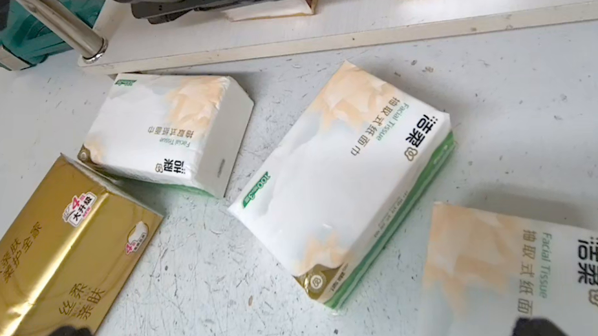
Input: Is the white tissue pack at column 168, row 127 more than 50 millimeters in width? Return a boolean.
Output: True
Input: how wide would u say the white tissue box at column 336, row 187 is
(in mm)
Output: About 131 millimeters.
Input: distance from camera to the gold tissue pack at column 52, row 278 in mm?
Output: About 316 millimeters.
